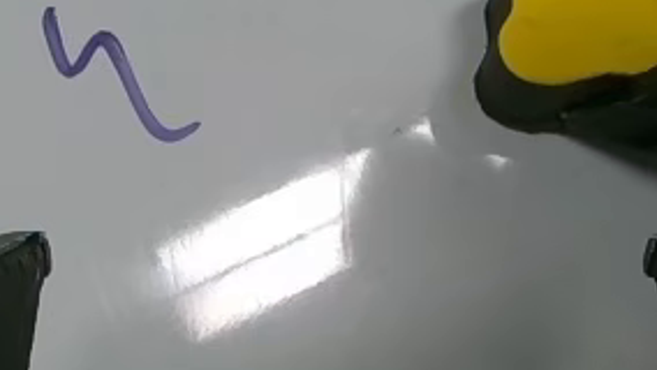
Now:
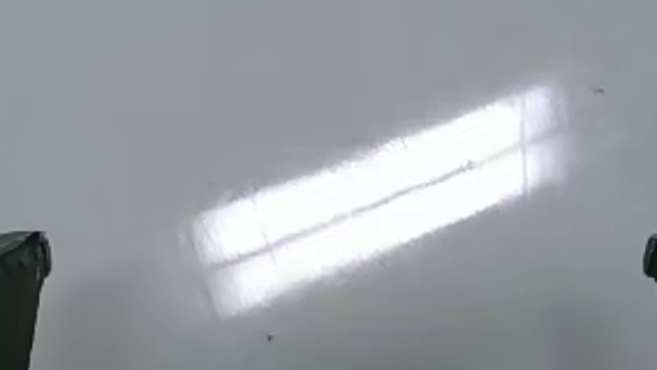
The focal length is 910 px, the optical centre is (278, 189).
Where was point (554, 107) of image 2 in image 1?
[367, 167]
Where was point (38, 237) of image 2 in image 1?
on the gripper
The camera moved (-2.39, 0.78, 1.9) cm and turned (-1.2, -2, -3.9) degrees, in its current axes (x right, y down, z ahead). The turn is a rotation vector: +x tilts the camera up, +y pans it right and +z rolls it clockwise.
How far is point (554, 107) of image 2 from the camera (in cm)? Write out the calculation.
Same point in image 1: (367, 167)
Lens distortion: small
With the camera's turn undone = (367, 167) rotated by (1.2, 2, 3.9) degrees = (401, 155)
Disparity in x = 401 - 554 = -153 px
Pixels from centre = 401 - 278 = 123 px
Depth = (focal length × move right - pixels from centre × move ahead) / disparity = (910 × (-2.39) - 123 × 1.9) / (-153) = (-2174.9 - 233.7) / (-153) = -2408.6 / (-153) = 15.7 cm
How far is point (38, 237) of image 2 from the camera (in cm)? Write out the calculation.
Same point in image 1: it moves with the camera, so can't triangulate
Depth ≈ 10.3 cm
